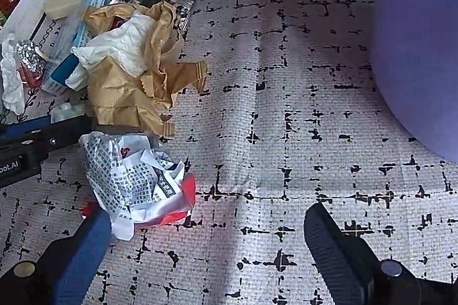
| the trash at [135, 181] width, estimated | 0.047 m |
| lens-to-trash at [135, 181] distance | 0.153 m |
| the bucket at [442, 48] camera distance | 0.100 m |
